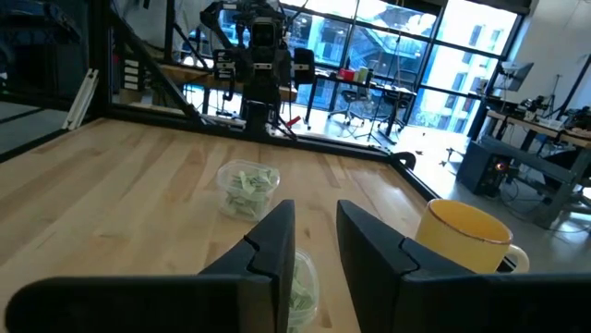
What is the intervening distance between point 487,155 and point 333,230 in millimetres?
3372

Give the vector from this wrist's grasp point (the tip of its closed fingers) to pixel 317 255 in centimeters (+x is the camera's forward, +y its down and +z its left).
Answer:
(27.3, 9.6, -1.8)

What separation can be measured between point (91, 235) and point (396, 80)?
4735 mm

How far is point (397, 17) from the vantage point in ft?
13.91

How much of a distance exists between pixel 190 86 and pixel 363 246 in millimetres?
1836

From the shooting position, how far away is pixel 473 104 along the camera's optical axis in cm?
462.5

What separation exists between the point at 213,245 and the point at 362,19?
4569mm

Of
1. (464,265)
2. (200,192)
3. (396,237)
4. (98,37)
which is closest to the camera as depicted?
(396,237)

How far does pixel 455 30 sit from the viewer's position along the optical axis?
4357 mm

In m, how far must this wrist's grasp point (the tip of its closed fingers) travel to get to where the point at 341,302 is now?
0.24

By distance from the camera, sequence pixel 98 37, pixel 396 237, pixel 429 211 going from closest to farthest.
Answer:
pixel 396 237, pixel 429 211, pixel 98 37

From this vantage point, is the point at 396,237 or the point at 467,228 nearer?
the point at 396,237

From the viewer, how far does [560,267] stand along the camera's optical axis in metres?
2.20

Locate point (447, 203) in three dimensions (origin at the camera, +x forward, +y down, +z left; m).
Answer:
(0.358, 0.047, -0.183)

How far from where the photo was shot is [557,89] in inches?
147.54

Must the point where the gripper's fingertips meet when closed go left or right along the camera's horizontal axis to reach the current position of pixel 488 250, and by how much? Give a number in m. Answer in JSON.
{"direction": "right", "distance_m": 0.178}

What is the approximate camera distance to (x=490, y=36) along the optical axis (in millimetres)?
4394

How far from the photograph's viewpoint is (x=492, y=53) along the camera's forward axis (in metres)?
4.46

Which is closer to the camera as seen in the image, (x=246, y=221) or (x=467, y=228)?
(x=467, y=228)

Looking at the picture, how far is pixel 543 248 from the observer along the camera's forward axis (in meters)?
2.43

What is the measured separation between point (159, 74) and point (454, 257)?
0.68 metres

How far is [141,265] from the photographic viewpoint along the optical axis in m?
0.31

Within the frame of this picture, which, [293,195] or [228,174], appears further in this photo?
[293,195]

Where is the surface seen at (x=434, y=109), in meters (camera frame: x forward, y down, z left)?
(4.668, -0.860, -2.181)

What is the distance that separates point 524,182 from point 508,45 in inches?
95.77

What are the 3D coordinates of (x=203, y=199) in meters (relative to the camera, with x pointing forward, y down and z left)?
(0.451, 0.051, 0.136)

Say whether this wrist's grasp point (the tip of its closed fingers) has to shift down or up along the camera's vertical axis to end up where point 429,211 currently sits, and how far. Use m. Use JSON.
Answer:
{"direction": "down", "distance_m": 0.032}
